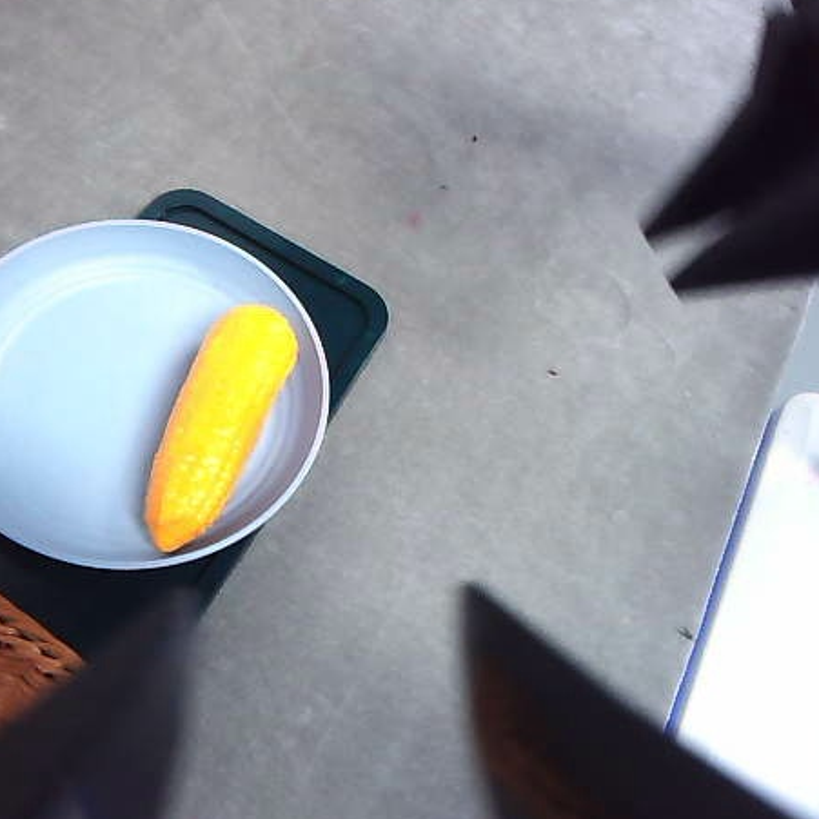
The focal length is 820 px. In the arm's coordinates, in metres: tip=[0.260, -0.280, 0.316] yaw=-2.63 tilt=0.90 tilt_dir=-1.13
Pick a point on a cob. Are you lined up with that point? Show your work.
Cob: at (220, 422)
Going straight down, the gripper lands at: (277, 809)
Error right in the image ≈ -0.035 m
Error up in the image ≈ 0.175 m
Image right, in the arm's axes = (cos(yaw), sin(yaw)) = (cos(-2.63), sin(-2.63)) = (-0.872, -0.490)
Image up, in the arm's axes = (-sin(yaw), cos(yaw)) = (0.490, -0.872)
Move = error right · image right + error up · image up = -0.035 · (-0.872, -0.490) + 0.175 · (0.490, -0.872) = (0.116, -0.135) m
New position = tip + move = (0.260, -0.280) + (0.116, -0.135) = (0.376, -0.415) m
Length of the move = √(0.116² + (-0.135)²) = 0.178 m
Lined up (within 0.02 m)? 0.178 ≥ 0.02, so no
